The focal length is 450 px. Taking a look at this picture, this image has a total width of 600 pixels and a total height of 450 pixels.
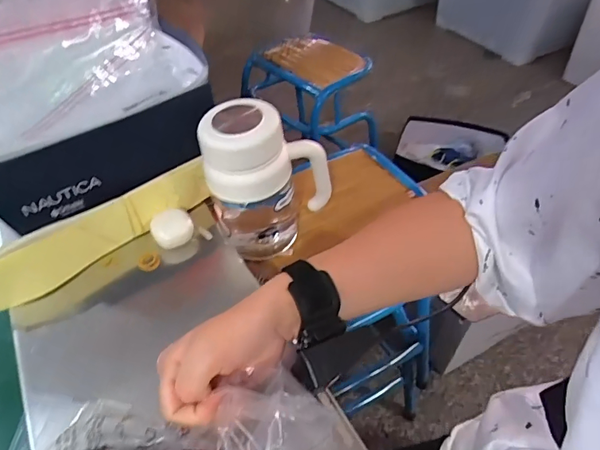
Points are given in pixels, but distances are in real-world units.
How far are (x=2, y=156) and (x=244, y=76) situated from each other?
83.4 cm

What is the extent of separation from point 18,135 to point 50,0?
0.603 feet

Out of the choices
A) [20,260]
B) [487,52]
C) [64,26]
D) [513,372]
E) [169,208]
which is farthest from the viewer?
[487,52]

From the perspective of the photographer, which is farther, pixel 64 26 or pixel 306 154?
pixel 64 26

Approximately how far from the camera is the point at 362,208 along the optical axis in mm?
628

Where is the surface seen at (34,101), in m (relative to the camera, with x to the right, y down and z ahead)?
(-0.350, -0.163, 0.556)

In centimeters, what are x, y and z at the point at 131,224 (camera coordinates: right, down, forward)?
(-19.6, 0.0, 49.8)

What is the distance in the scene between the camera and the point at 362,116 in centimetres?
121.0

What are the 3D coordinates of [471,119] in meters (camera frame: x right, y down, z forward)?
(0.672, -0.419, 1.846)

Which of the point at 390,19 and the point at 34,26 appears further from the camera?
the point at 390,19

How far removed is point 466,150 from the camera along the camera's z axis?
154.4 cm

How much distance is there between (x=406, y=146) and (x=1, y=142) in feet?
4.27

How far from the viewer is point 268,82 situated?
4.039ft

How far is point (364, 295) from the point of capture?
0.39 m

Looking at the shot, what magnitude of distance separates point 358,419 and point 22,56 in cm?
96.7

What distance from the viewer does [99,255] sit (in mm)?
487

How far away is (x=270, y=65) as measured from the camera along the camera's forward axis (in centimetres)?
117.0

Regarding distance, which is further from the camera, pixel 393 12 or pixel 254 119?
pixel 393 12

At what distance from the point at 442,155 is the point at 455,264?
122.0 centimetres

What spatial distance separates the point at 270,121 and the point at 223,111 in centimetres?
5.7

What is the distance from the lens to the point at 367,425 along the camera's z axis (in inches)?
40.80

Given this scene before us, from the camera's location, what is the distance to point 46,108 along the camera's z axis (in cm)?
56.5

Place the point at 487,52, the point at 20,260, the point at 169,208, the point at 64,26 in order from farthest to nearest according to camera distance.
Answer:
the point at 487,52, the point at 64,26, the point at 169,208, the point at 20,260
